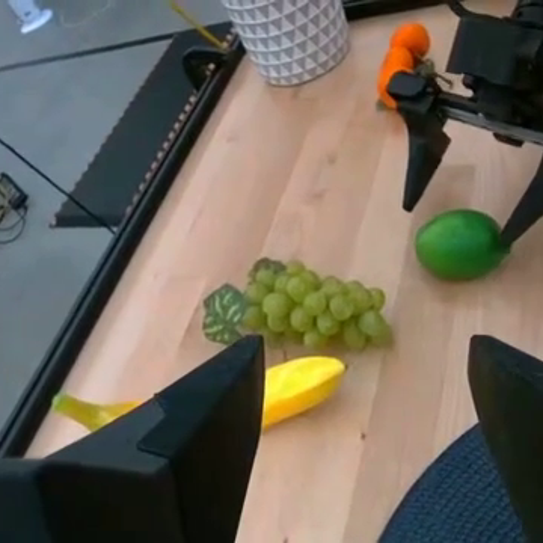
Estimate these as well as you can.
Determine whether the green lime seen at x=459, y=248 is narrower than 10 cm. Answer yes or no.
Yes
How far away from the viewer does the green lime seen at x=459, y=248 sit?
About 359 mm.
